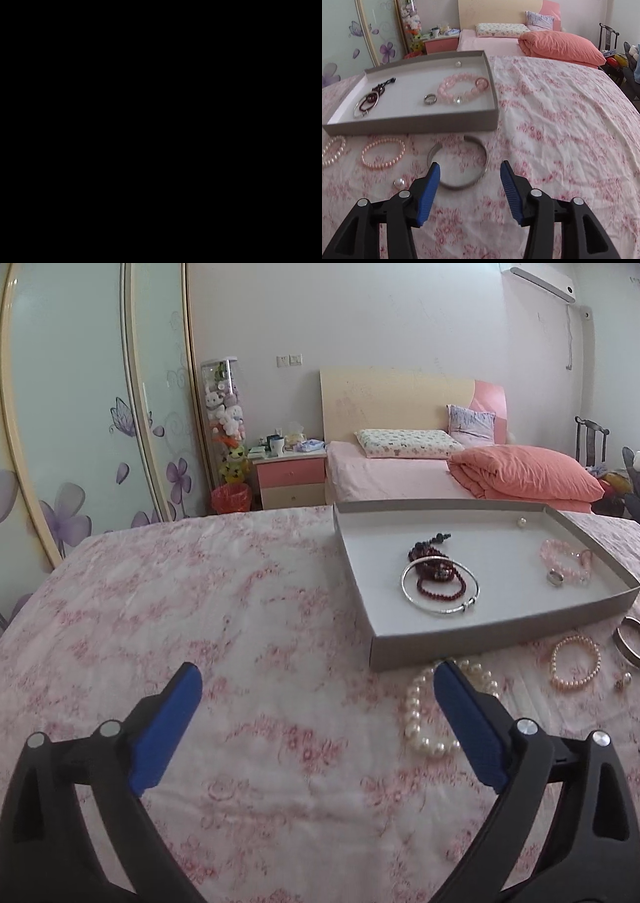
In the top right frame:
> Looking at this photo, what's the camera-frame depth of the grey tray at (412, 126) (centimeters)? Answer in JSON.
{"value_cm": 17.1}
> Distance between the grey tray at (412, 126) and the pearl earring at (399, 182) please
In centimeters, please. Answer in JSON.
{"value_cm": 7.2}
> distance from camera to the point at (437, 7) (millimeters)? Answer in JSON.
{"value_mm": 1480}
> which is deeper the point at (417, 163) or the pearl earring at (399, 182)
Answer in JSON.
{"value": "point at (417, 163)"}
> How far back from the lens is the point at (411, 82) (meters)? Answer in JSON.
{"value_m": 0.274}
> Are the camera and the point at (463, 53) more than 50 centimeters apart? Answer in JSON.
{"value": false}
